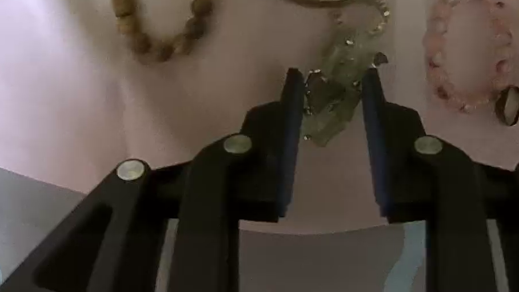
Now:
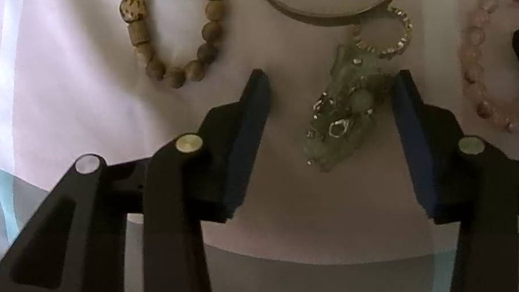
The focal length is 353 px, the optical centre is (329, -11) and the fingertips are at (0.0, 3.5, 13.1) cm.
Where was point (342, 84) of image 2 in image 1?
[334, 63]
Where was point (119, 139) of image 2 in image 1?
[96, 118]
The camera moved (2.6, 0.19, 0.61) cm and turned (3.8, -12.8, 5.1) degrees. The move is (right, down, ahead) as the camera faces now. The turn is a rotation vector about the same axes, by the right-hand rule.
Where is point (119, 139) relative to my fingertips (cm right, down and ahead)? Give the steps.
In image 1: (96, 118)
Lens distortion: significant, but it mostly cancels in the depth
Without the rotation = (96, 118) rotated by (-3.8, 12.8, -5.1) degrees = (203, 145)
Parallax in x = 203 − 119 = 84 px
Pixels from centre = 203 − 329 = -126 px
Depth = (focal length × move right − pixels from centre × move ahead) ÷ parallax = (353 × 2.6 − (-126) × 0.61) ÷ 84 = (917.8 − (-76.86)) ÷ 84 = 994.66 ÷ 84 = 11.8 cm
Right of the camera ≈ -8.8 cm
Down from the camera ≈ 6.2 cm
From the fingertips = (right, down, depth) − fingertips = (-8.8, 6.2, 11.8) − (0.0, 3.5, 13.1) = (-8.8, 2.7, -1.3) cm
Between the fingers? no
